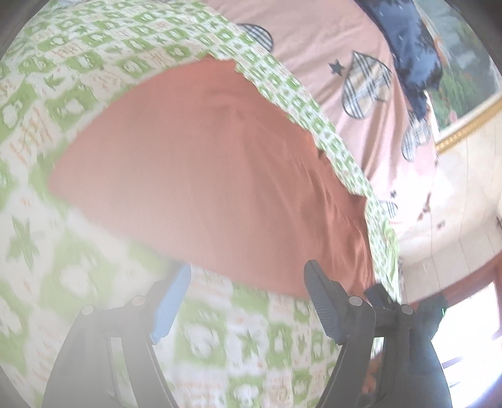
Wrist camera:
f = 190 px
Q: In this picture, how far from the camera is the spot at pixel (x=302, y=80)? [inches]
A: Roughly 16.2 in.
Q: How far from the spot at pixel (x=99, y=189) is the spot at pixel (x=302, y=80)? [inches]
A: Roughly 20.4 in.
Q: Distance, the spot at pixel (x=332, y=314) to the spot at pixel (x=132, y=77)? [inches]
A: Roughly 9.5 in.
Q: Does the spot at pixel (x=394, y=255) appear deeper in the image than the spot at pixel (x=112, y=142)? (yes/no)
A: Yes.
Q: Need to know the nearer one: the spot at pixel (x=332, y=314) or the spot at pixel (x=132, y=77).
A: The spot at pixel (x=332, y=314).
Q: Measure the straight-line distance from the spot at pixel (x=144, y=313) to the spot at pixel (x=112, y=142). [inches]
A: Roughly 4.0 in.
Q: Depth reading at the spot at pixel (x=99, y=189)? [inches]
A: Roughly 3.3 in.
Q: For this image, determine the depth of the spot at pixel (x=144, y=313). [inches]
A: Roughly 2.6 in.
